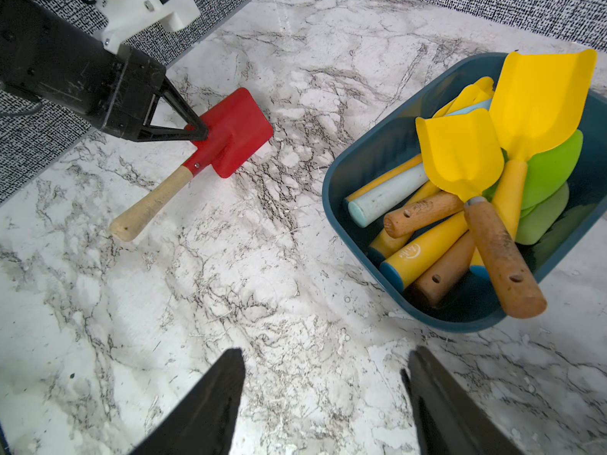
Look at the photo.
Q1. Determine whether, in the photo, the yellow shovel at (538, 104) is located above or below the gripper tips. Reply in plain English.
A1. In the photo, the yellow shovel at (538, 104) is above the gripper tips.

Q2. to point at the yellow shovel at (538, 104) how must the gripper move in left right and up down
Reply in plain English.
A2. Just 194 millimetres right and 70 millimetres up.

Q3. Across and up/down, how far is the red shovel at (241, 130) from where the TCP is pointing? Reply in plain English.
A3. 102 millimetres left and 38 millimetres up, then it's aligned.

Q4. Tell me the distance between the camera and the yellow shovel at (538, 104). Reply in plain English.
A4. Maybe 236 millimetres.

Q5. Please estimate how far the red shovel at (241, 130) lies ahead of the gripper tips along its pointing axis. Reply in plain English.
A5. It's 254 millimetres.

